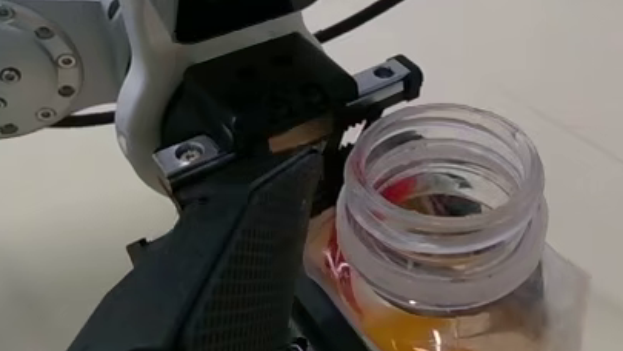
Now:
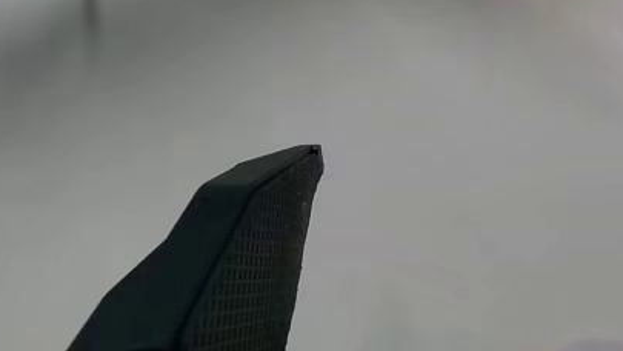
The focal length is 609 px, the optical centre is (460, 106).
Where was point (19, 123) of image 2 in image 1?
out of view
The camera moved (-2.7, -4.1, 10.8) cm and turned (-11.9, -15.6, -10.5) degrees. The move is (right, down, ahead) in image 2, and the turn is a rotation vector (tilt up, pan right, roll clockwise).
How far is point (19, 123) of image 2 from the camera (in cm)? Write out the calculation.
In image 1: out of view, so can't triangulate
Depth by eye ≈ 24.5 cm
